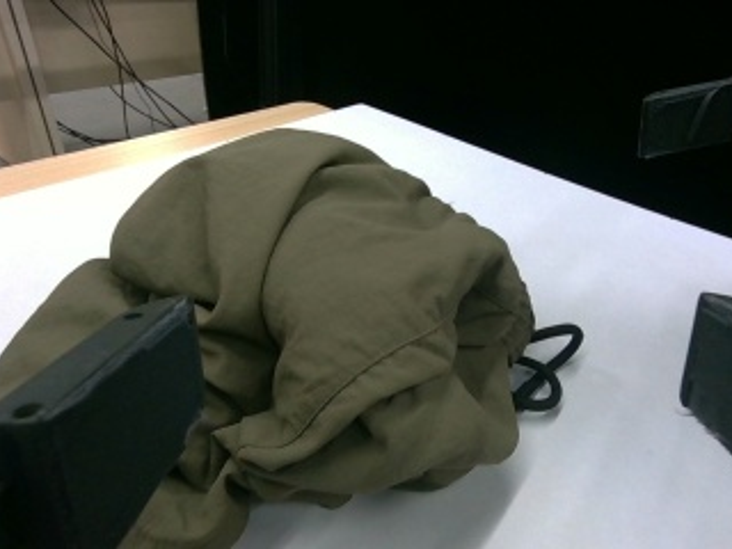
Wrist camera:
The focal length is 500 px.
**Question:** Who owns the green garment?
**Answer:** I can't tell from the photo who owns it.

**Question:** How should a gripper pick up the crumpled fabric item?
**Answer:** Pinch a thick fold of the cloth firmly and lift slowly so that it doesn't slip or snag.

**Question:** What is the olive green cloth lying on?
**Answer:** It is lying on a white surface.

**Question:** Camera distance of the black drawstring at column 545, row 371? (Unit: centimeters) Just the number.
**Answer:** 26.1

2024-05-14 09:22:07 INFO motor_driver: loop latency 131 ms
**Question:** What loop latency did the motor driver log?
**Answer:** The motor driver logged a loop latency of 131 ms.

